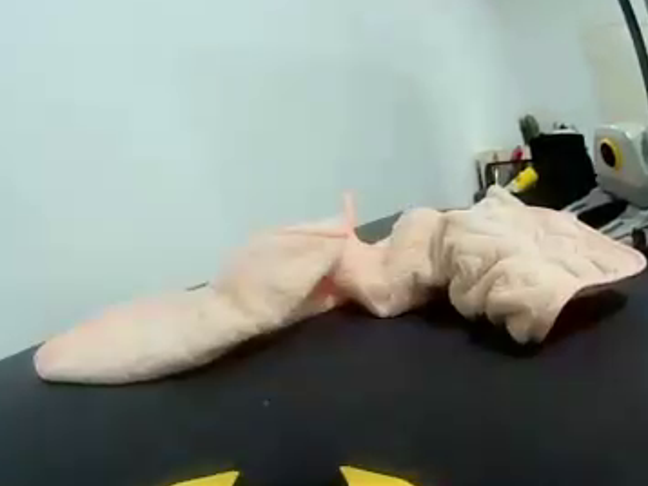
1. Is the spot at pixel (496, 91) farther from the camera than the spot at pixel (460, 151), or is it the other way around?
the spot at pixel (496, 91)
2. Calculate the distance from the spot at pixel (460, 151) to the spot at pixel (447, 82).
0.249 metres
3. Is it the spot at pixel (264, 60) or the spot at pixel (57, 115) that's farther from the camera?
the spot at pixel (264, 60)
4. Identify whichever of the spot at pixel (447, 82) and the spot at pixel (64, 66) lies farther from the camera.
the spot at pixel (447, 82)
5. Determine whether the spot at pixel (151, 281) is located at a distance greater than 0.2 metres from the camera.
yes
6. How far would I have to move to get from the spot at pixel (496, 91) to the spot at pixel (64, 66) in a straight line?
1.743 metres
